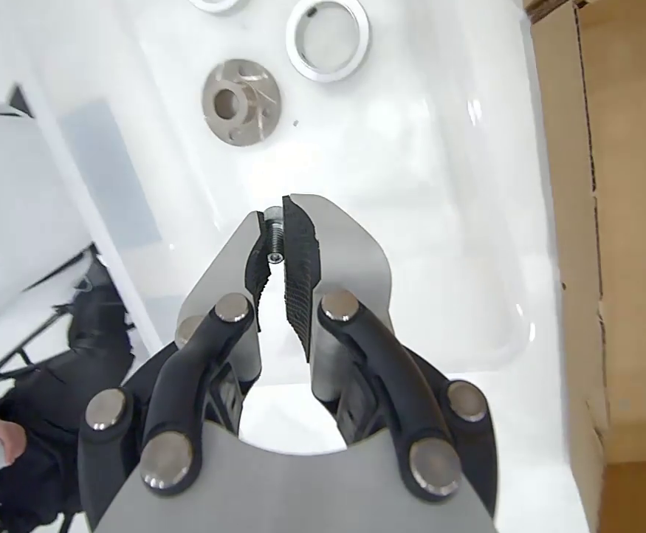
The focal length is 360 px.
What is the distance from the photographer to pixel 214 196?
264mm

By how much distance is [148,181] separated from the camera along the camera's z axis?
0.273m

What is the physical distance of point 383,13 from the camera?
181mm

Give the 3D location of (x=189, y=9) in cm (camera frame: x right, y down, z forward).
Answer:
(-8.9, -16.7, 20.4)

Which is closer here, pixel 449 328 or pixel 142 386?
pixel 142 386

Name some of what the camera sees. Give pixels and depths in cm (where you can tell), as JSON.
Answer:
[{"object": "clear tray", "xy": [441, 190]}, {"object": "small bolt", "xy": [274, 238], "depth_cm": 12.6}]

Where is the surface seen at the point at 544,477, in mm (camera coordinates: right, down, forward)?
(177, 169, 301)

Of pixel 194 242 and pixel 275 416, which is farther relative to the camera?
pixel 275 416

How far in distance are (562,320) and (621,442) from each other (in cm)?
10.7

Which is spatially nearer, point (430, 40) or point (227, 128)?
point (430, 40)

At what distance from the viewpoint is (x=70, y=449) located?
899mm

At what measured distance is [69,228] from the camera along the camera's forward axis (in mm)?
335

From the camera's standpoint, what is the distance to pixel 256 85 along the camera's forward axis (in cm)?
20.6

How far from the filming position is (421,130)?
0.206 meters

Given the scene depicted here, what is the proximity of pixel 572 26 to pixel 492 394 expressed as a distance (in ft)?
0.809

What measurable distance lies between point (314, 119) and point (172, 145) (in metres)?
0.116

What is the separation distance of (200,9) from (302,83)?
8.3 centimetres

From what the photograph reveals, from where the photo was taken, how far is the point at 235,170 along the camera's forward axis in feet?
0.817
